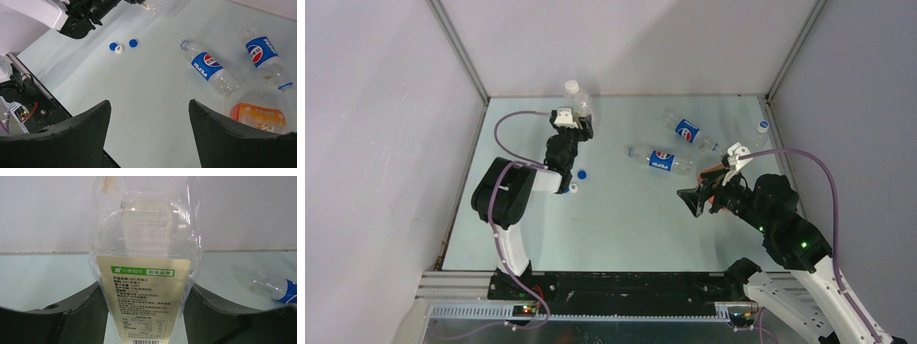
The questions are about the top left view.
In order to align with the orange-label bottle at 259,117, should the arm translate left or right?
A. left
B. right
B. right
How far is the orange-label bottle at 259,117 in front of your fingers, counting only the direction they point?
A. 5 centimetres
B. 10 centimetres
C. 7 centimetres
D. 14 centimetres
C. 7 centimetres
